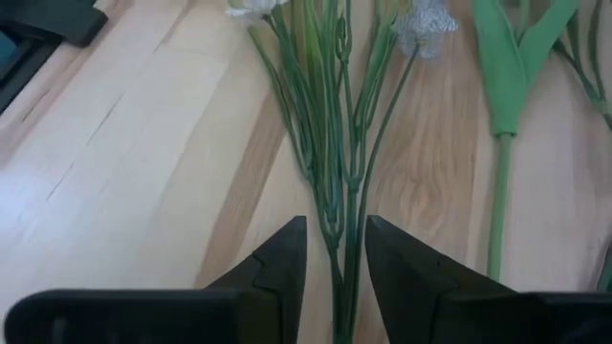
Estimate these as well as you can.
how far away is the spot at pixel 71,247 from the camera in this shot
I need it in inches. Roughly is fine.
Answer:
5
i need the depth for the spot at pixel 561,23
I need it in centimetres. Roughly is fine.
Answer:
16
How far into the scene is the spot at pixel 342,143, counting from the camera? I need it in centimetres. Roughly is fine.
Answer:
14
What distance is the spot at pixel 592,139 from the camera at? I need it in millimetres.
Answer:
146
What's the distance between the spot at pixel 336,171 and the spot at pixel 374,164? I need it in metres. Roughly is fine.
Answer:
0.02
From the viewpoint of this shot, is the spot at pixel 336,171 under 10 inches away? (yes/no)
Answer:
Yes
